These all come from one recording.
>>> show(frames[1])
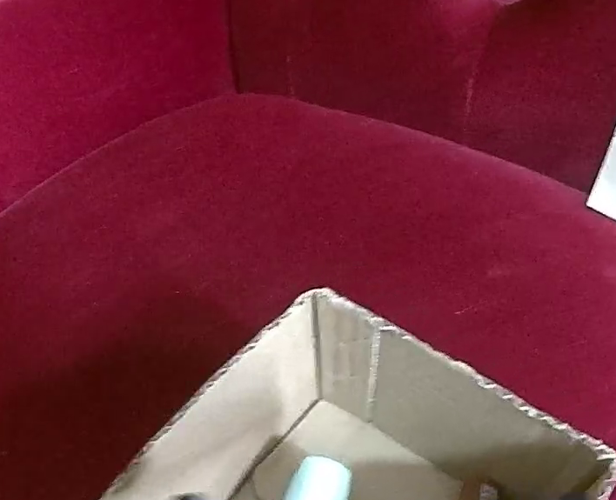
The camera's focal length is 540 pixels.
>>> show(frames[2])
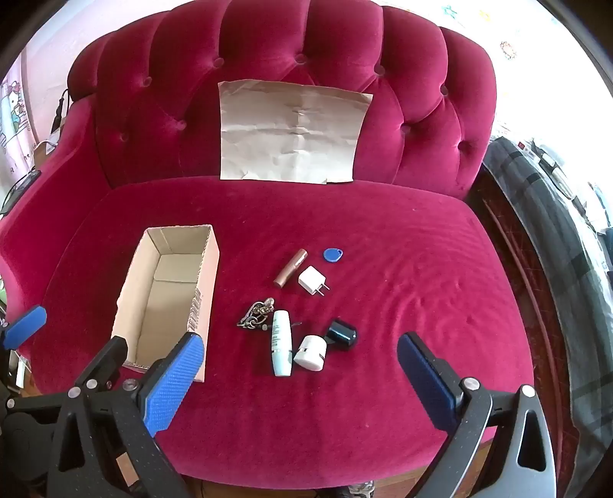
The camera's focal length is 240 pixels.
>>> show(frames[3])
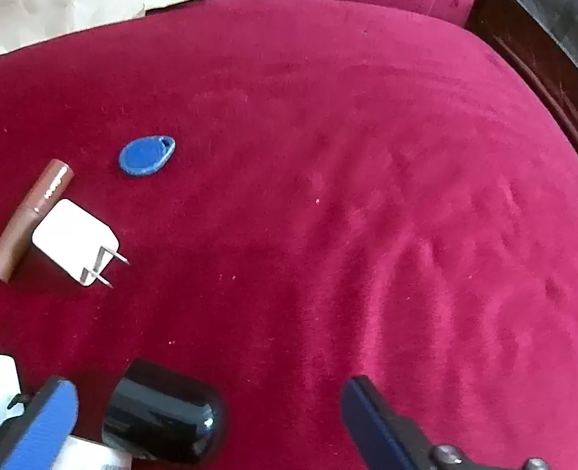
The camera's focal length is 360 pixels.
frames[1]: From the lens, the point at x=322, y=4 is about four hundred sixty-four millimetres away.
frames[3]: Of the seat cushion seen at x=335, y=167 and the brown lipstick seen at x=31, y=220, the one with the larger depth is the seat cushion.
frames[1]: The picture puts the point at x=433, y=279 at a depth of two hundred ninety-one millimetres.
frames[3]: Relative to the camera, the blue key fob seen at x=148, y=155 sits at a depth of one hundred ninety millimetres.
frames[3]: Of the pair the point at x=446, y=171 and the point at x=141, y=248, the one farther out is the point at x=446, y=171.
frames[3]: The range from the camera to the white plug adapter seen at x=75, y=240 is one hundred forty millimetres.
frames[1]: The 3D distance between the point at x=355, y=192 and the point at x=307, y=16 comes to two hundred twenty millimetres.
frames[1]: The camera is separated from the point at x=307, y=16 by four hundred seventy-eight millimetres.
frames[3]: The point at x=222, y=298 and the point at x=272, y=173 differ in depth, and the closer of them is the point at x=222, y=298.
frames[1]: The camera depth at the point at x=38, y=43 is three hundred ninety-nine millimetres.
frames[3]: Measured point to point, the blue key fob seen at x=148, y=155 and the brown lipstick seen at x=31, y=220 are seventy-four millimetres apart.
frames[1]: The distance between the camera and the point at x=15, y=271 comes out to three hundred forty-two millimetres.
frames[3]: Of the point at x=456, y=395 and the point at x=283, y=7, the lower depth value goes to the point at x=456, y=395.
